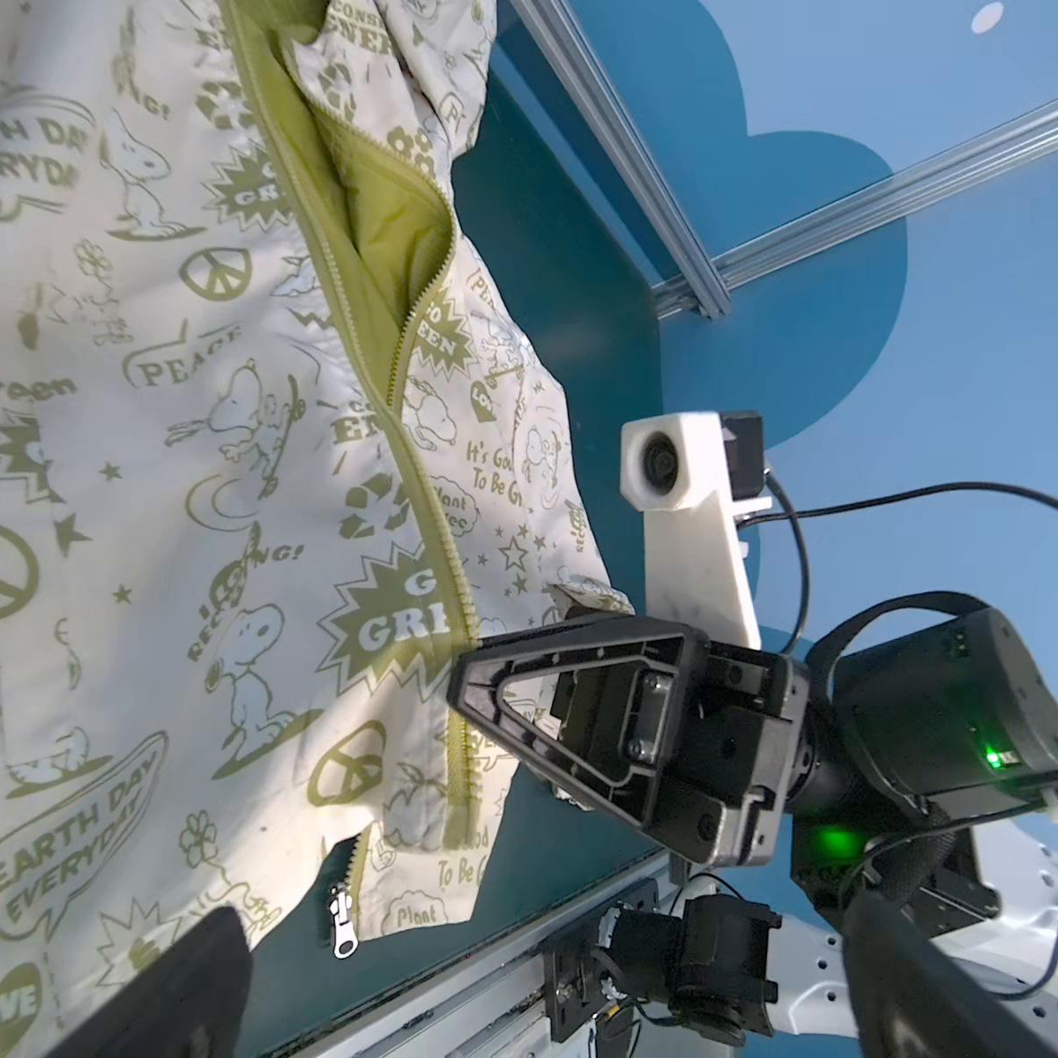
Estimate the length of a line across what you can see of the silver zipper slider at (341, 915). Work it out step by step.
Real size ≈ 3.7 cm
Edge pixels: (338, 883), (346, 956)
Size in pixels = √((346 - 338)² + (956 - 883)²) = 73 px
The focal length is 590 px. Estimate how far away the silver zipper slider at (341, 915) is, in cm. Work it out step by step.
Distance = focal length × real size / size in pixels = 590 × 3.7 / 73 = 29.9 cm
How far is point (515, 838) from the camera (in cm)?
44.0
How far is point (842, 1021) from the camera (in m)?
0.40
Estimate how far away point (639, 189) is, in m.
0.68
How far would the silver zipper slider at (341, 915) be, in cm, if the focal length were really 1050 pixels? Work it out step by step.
Distance = focal length × real size / size in pixels = 1050 × 3.7 / 73 = 53.2 cm
